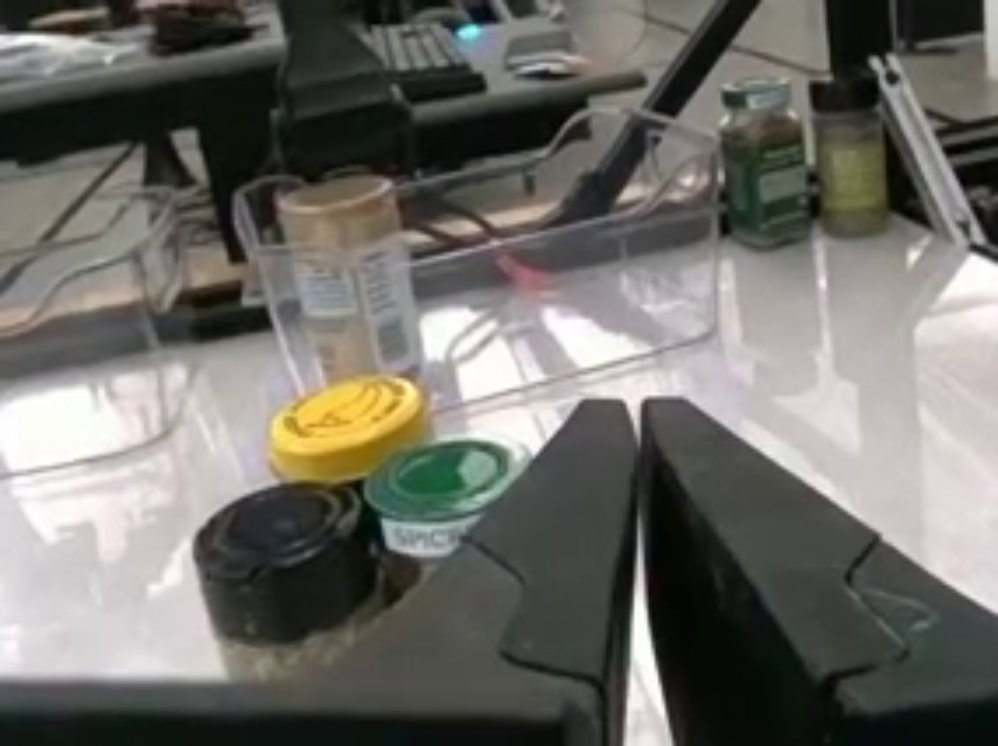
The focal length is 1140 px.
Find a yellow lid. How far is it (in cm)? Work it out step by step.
Location: (362, 422)
Edge pixels: (273, 463), (424, 398)
Span in the image = √((424 - 273)² + (463 - 398)²) = 164 px
Actual span ≈ 4.8 cm
Depth = focal length × actual span / span in the image = 1140 × 4.8 / 164 = 33.4 cm
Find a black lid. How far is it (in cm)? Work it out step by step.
Location: (285, 548)
Edge pixels: (200, 586), (373, 542)
Span in the image = √((373 - 200)² + (586 - 542)²) = 179 px
Actual span ≈ 4.3 cm
Depth = focal length × actual span / span in the image = 1140 × 4.3 / 179 = 27.4 cm
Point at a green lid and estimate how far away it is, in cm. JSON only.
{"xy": [446, 478], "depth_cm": 29.9}
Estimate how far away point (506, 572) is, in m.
0.07
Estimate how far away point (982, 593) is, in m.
0.39
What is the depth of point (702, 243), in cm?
70.5
